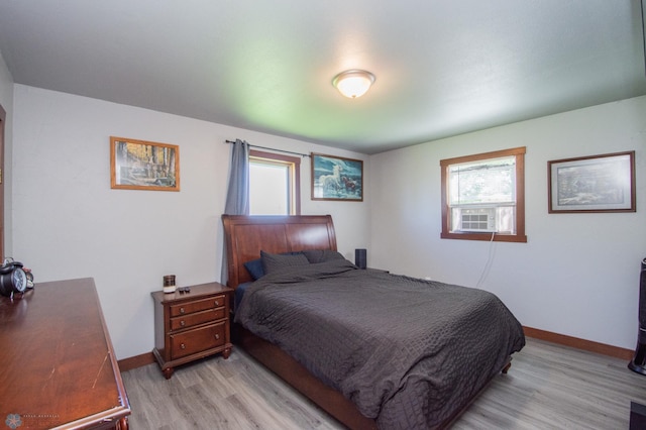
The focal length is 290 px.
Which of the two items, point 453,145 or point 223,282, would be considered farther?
point 453,145

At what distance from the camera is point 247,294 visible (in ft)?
9.65

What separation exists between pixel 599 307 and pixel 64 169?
17.5 feet

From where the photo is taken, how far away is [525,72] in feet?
7.46

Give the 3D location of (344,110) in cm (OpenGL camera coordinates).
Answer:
(23, 109, -307)

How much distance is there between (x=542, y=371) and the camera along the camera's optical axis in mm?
2701

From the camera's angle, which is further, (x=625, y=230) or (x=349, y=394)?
(x=625, y=230)

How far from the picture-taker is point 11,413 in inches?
24.4

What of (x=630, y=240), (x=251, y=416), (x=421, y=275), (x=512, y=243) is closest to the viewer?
(x=251, y=416)

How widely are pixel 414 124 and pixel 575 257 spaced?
2.29 meters

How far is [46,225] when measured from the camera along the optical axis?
8.13 ft

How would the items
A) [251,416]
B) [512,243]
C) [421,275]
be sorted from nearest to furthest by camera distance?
1. [251,416]
2. [512,243]
3. [421,275]

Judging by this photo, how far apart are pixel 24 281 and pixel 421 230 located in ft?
14.0

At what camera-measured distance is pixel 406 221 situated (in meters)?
4.68

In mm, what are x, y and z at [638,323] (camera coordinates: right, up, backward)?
(2964, -1020, -2760)

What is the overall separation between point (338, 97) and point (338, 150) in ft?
6.80

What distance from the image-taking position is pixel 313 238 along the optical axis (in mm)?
4164

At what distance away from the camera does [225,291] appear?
119 inches

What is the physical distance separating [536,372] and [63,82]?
15.7 feet

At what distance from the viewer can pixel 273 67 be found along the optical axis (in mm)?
2162

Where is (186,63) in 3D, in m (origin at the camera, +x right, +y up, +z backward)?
(-0.98, 1.08, -2.09)

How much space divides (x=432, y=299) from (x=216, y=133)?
114 inches

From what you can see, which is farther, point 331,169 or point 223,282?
point 331,169
